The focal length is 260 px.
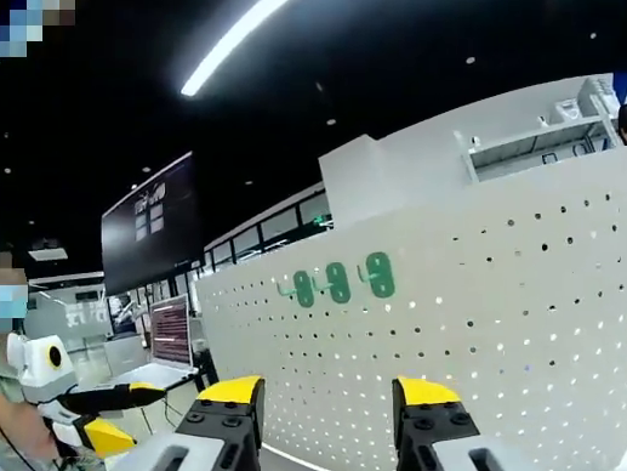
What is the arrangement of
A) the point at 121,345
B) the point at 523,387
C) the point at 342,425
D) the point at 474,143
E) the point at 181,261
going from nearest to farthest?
the point at 523,387, the point at 342,425, the point at 181,261, the point at 474,143, the point at 121,345

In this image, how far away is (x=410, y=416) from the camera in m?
0.066

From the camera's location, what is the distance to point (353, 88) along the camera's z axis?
2.180m

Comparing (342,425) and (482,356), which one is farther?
(342,425)

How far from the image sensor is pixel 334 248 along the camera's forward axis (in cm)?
27.3

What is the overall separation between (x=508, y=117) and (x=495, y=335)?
286.2 centimetres

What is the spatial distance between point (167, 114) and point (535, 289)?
2.663m

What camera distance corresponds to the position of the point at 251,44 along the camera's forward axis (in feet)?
5.022

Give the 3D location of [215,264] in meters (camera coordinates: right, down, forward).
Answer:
(-2.205, 0.605, 5.447)

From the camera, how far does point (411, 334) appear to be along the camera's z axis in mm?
216

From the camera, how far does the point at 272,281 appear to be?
0.337 meters

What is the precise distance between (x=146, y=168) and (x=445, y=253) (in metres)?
3.245

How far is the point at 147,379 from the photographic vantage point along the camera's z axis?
59.5 centimetres

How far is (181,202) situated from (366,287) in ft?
2.059

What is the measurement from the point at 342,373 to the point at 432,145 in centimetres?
278.3

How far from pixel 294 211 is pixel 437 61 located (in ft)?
10.616

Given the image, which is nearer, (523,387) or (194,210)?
(523,387)

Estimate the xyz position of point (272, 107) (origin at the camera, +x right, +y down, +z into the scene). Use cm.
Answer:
(-41.4, -127.8, 231.0)

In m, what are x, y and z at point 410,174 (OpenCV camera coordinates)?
(1.053, -0.690, 2.631)

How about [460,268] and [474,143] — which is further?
[474,143]

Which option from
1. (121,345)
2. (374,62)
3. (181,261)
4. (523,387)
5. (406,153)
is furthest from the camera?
(121,345)

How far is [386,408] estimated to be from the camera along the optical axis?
0.228 meters

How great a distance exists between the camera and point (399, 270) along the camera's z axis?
0.226 meters
